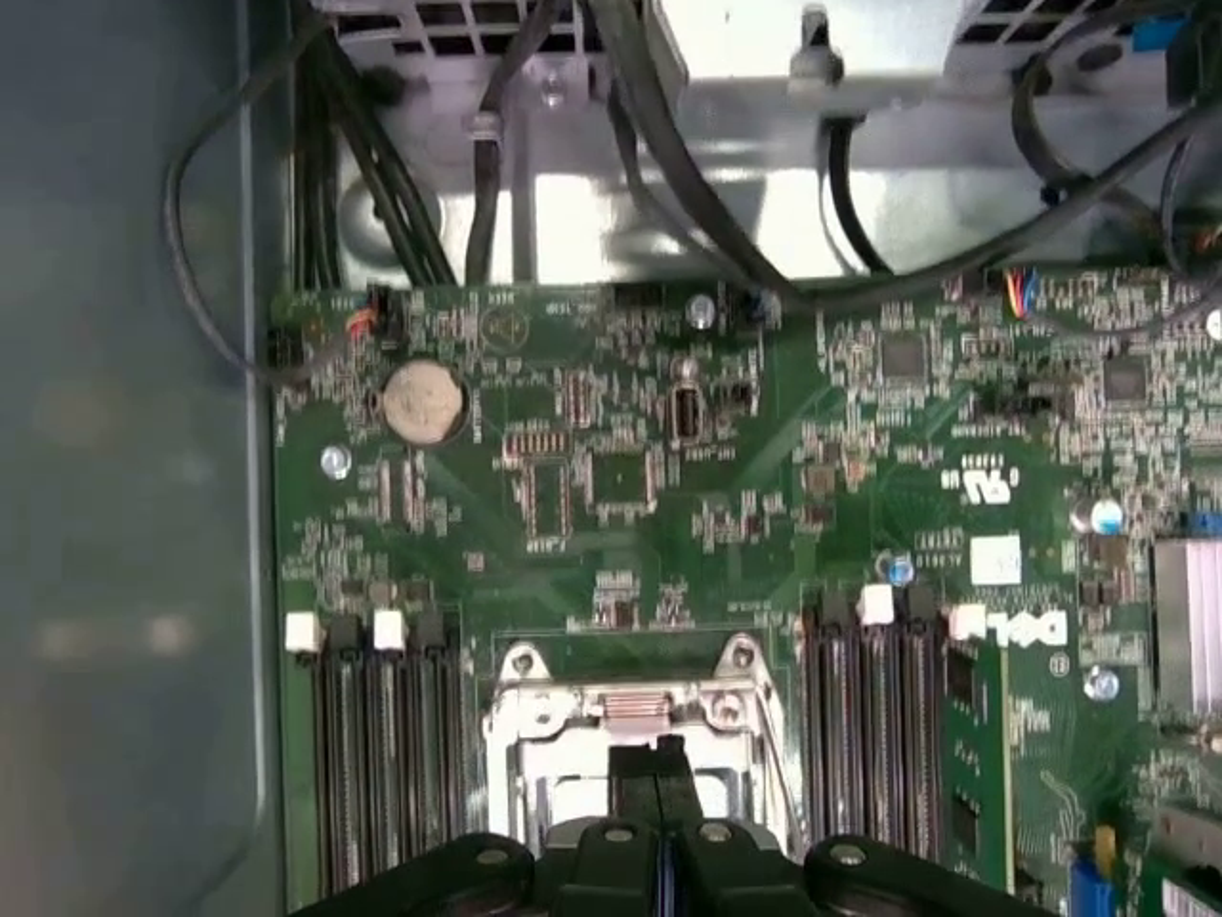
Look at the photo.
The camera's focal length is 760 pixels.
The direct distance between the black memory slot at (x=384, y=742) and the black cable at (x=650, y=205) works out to 6.2 in.
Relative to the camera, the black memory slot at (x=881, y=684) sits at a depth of 7.5 in.
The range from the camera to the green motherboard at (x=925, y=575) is 7.6 in.
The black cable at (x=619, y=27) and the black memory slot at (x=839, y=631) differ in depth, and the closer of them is the black cable.
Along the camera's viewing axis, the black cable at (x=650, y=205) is 8.2 in out.
